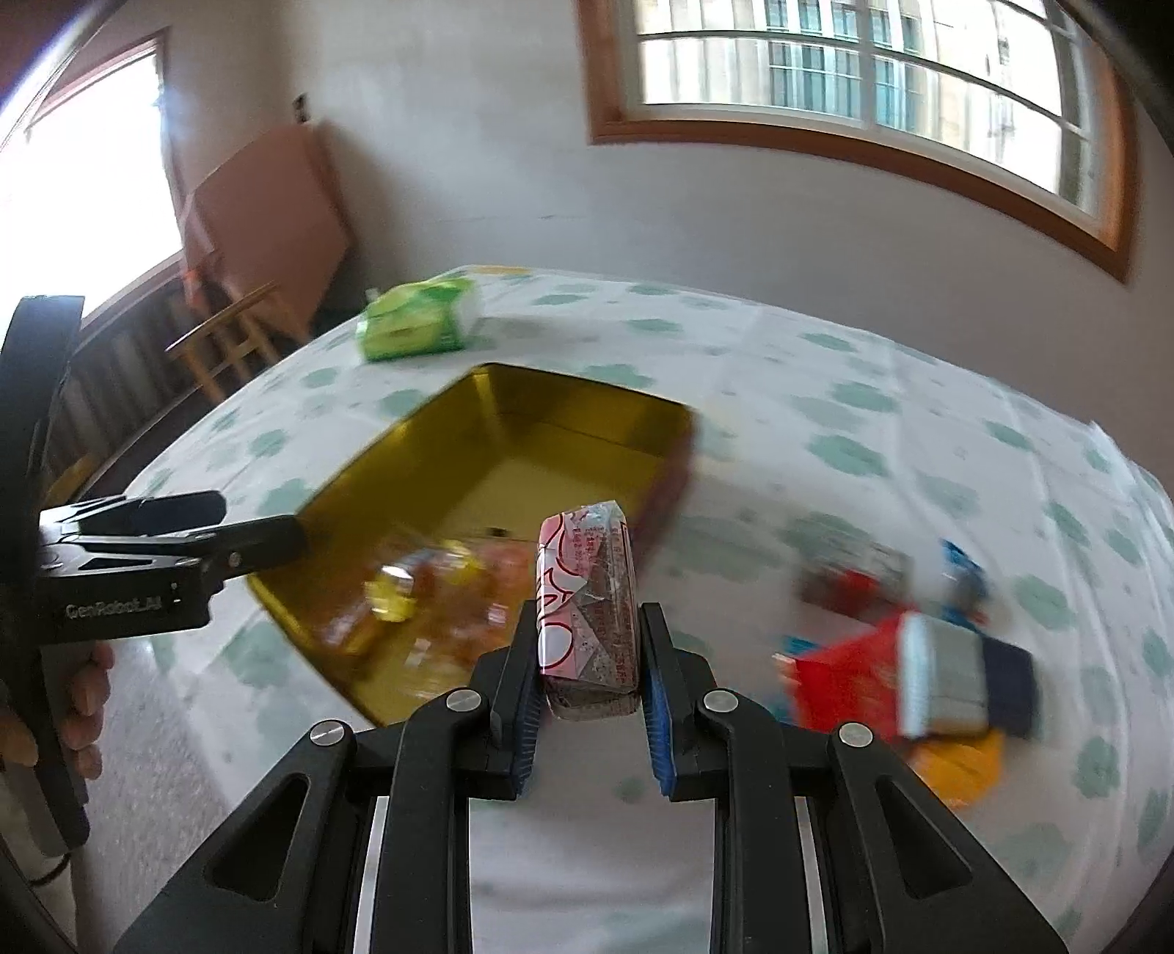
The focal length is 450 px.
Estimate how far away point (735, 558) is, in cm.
24.8
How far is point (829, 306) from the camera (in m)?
0.996
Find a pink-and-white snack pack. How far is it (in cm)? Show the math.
Pixel: (588, 610)
Edges: (537, 612), (636, 609)
Apparent size = sqrt((636 - 537)^2 + (612 - 609)^2) = 99 px
True size ≈ 2.3 cm
Depth = focal length * true size / apparent size = 450 * 2.3 / 99 = 10.5 cm
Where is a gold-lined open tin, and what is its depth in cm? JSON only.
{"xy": [588, 393], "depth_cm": 30.5}
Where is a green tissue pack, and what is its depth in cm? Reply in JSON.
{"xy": [415, 320], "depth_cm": 45.1}
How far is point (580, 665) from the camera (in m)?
0.094
